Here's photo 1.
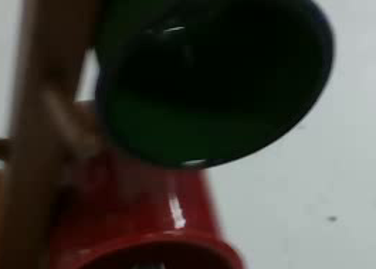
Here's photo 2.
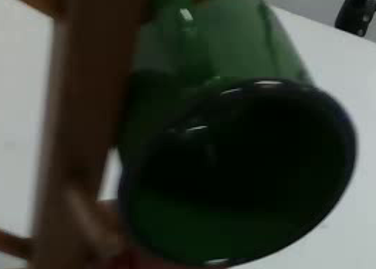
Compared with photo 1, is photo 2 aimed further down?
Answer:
no
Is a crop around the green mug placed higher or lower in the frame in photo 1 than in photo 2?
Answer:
higher
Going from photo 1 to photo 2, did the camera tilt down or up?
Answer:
up
